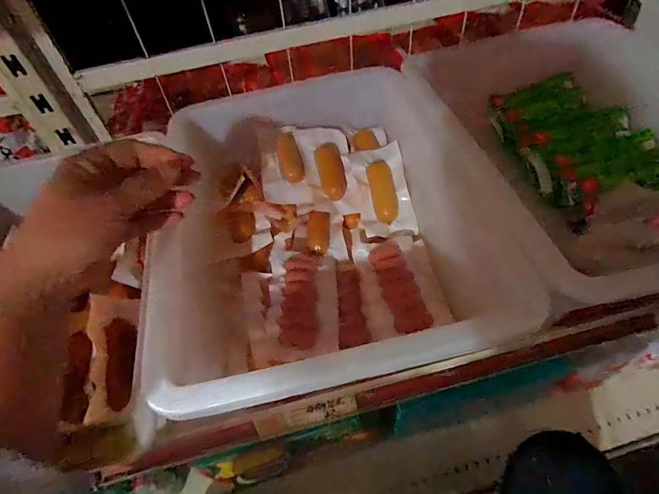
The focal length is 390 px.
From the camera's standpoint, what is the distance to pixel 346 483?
27.10 inches

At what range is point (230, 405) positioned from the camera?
27.9cm

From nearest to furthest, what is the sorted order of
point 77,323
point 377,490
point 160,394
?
point 160,394
point 77,323
point 377,490

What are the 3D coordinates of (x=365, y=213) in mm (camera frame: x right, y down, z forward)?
(40, -37, 424)

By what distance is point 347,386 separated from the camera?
0.339m

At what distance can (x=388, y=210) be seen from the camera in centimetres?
42.5

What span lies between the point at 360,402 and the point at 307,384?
59 millimetres

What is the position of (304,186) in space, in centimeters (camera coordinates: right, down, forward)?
(-2.7, -6.6, 42.5)

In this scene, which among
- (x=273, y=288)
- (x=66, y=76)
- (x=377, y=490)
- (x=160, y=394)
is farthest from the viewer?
(x=377, y=490)

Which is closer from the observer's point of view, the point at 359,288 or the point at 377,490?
the point at 359,288

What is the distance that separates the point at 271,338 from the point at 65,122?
13.27 inches

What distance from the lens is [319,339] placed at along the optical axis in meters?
0.336

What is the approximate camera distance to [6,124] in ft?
1.460

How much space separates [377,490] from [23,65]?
0.791 meters

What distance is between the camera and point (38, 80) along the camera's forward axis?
39.1 centimetres

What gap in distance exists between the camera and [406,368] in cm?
34.5

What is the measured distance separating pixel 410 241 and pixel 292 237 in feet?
0.426

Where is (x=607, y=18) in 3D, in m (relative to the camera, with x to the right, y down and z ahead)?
(0.347, -0.285, 0.484)

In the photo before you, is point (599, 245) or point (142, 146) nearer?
point (142, 146)

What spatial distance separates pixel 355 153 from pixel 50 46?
0.329m

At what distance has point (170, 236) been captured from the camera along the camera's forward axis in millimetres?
336

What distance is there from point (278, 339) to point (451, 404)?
0.552 metres

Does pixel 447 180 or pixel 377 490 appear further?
pixel 377 490
